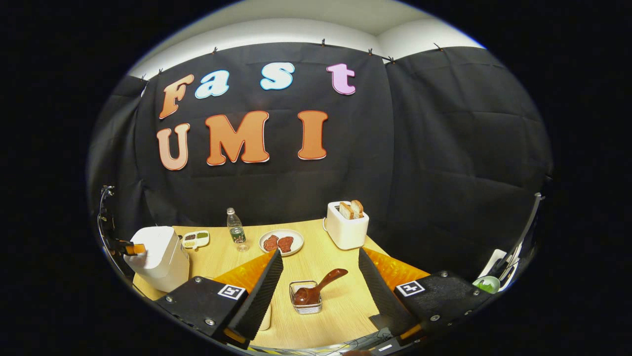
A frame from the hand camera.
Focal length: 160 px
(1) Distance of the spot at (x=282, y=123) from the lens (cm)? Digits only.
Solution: 77
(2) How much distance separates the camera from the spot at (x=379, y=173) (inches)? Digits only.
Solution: 39
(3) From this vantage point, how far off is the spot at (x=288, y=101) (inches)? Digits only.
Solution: 29
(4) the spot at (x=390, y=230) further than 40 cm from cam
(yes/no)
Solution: yes
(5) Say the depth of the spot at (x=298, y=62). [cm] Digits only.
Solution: 69
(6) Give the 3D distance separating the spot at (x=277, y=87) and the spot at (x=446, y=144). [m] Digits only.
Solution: 0.95
